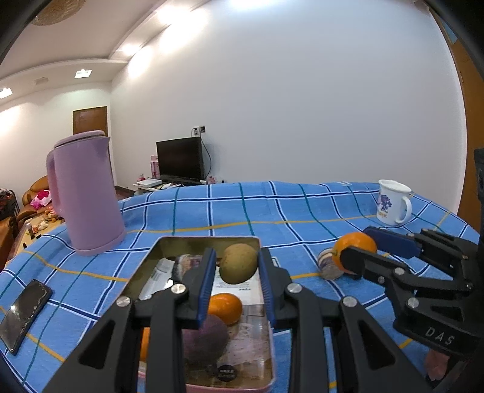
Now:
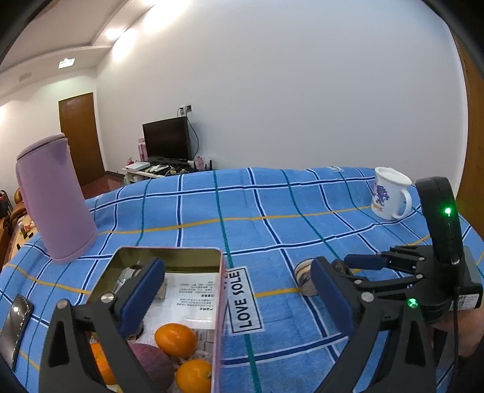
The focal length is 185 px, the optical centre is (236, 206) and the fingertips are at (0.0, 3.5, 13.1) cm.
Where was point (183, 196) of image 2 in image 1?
[212, 202]
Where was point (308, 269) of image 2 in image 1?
[327, 256]
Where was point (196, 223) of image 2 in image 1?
[226, 225]
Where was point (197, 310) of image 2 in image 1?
[237, 291]
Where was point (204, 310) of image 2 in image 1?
[243, 290]
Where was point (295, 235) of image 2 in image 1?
[314, 234]
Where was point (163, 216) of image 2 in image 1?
[193, 219]
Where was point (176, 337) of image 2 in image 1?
[226, 304]
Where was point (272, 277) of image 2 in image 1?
[298, 265]
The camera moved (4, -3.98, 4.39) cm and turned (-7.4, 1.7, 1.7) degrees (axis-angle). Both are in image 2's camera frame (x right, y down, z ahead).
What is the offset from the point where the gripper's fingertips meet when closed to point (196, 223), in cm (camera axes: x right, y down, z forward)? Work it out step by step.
Match in image 1: (226, 225)
Lens distortion: small
Corrected for the turn = (226, 225) rotated by (7.4, -1.7, -1.7) degrees = (221, 201)
Shift in x = 221 - 196 = 25 px
Pixels from centre = 221 - 236 = -15 px
Depth = (focal length · move right - pixels from centre · move ahead) / shift = (185 · 4 - (-15) · 4.39) / 25 = (740 - (-65.85)) / 25 = 805.85 / 25 = 32.2 cm
Right of the camera = (x - centre x) · depth / focal length = (196 - 236) · 32.2 / 185 = -7.0 cm
Down from the camera = (y - centre y) · depth / focal length = (223 - 206) · 32.2 / 185 = 3.0 cm
Offset = (right, down, depth) - fingertips = (-7.0, 3.0, 32.2) - (0.0, 3.5, 13.1) = (-7.0, -0.5, 19.1) cm
Between the fingers? no
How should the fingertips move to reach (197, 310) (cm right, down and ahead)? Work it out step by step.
Match in image 1: (237, 291)
Lens distortion: too large to triangulate
Estimated depth ≈ 18.1 cm
Right of the camera ≈ -4.4 cm
Down from the camera ≈ 11.7 cm
Offset = (right, down, depth) - fingertips = (-4.4, 11.7, 18.1) - (0.0, 3.5, 13.1) = (-4.4, 8.2, 5.0) cm
Between the fingers? no
